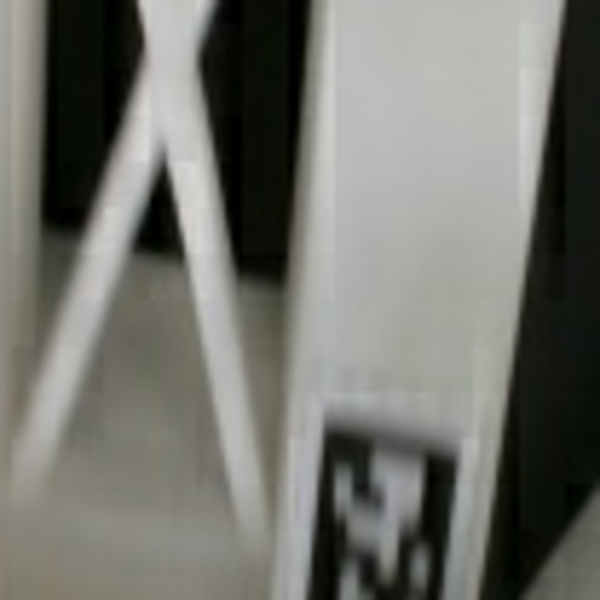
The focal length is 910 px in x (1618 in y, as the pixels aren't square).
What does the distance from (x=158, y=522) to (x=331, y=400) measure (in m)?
0.031

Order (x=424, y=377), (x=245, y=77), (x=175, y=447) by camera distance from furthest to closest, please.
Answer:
(x=245, y=77), (x=175, y=447), (x=424, y=377)

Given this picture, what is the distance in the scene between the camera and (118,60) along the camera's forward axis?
217mm

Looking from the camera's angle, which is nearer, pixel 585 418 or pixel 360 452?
pixel 360 452

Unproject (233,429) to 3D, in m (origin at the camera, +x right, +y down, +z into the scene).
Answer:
(-0.010, 0.011, 0.132)

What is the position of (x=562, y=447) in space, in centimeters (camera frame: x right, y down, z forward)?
(7.0, 2.2, 24.1)

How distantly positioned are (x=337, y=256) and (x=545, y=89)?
3.0 centimetres

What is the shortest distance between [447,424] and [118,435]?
5.4cm

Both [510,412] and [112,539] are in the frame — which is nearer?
[112,539]

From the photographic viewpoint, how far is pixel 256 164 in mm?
222

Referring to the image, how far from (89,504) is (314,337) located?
39 mm

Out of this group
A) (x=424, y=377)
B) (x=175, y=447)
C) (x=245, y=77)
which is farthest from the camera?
(x=245, y=77)

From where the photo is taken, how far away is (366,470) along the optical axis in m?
0.131

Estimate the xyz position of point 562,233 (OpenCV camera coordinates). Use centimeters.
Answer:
(6.7, -0.9, 22.8)

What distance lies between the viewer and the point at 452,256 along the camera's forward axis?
0.406 ft

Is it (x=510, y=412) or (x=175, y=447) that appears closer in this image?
(x=175, y=447)

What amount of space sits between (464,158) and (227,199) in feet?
0.365

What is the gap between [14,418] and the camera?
0.449 feet

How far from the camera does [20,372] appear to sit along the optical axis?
0.455ft

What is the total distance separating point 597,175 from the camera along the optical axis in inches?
8.88

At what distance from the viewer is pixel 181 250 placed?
227 mm

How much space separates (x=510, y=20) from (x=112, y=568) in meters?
0.075

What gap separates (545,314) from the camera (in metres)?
0.233
